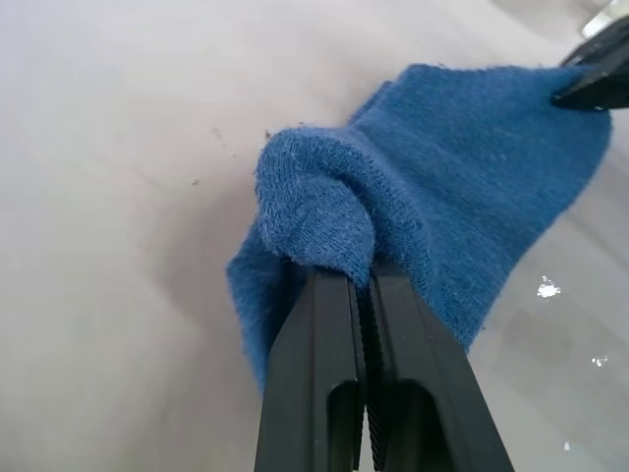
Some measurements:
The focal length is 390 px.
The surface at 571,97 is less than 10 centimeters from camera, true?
No.
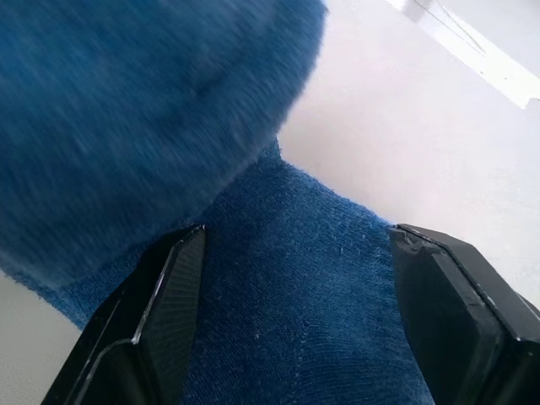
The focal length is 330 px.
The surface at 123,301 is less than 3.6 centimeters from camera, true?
No.
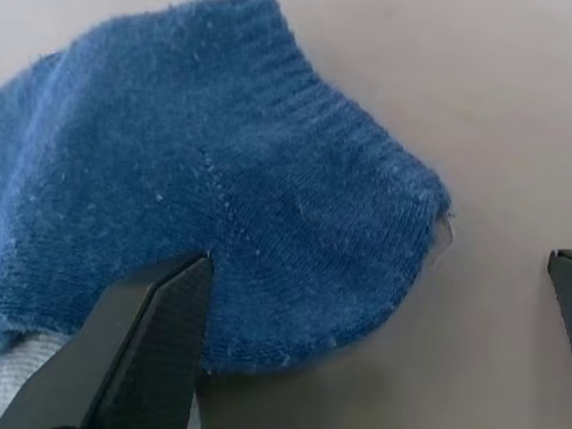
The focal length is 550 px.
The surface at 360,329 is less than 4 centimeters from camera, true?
No.
